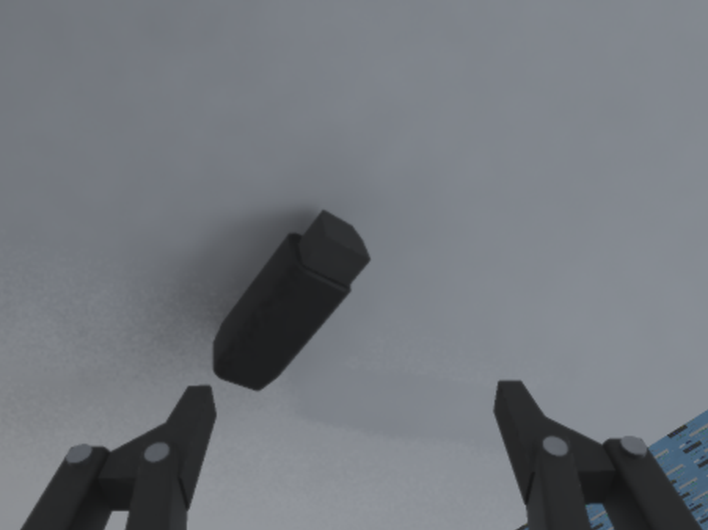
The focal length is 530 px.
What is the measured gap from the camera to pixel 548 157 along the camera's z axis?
0.411 ft

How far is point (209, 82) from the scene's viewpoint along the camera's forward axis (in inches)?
3.92

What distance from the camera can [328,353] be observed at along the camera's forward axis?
147 millimetres

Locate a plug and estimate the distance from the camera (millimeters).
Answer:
(288, 301), 113 millimeters

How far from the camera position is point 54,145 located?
100 mm

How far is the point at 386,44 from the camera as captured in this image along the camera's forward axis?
0.336 ft

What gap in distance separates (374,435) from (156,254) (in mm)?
95

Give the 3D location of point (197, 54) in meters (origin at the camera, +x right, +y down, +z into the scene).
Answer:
(-0.029, -0.039, 0.096)

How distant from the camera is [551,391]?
17.9 centimetres

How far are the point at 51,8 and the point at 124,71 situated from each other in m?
0.014

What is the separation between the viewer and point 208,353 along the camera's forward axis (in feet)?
0.452

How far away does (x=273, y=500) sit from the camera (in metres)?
0.182

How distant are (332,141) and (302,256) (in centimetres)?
2.5

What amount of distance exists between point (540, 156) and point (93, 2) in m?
0.097

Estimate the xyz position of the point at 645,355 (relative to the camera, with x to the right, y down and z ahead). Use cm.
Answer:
(9.9, 3.0, 17.9)

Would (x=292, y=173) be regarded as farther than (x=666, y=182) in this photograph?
No
